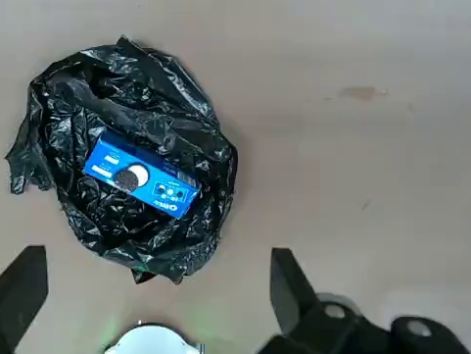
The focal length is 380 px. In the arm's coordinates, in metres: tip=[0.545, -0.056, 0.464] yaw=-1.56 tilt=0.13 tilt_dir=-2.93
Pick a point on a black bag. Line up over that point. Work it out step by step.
Black bag: at (130, 89)
Going straight down, the gripper lands at: (172, 95)
Error right in the picture ≈ -0.057 m
Error up in the picture ≈ 0.009 m
Picture right, in the arm's axes = (cos(yaw), sin(yaw)) = (cos(-1.56), sin(-1.56)) = (0.011, -1.000)
Picture up, in the arm's axes = (-sin(yaw), cos(yaw)) = (1.000, 0.011)
Move = error right * picture right + error up * picture up = -0.057 * (0.011, -1.000) + 0.009 * (1.000, 0.011) = (0.008, 0.057) m
Goal = tip + move = (0.545, -0.056) + (0.008, 0.057) = (0.553, 0.001) m
Length of the move = sqrt(0.008^2 + 0.057^2) = 0.058 m
Lined up to begin with (within 0.02 m)? 0.058 >= 0.02, so no
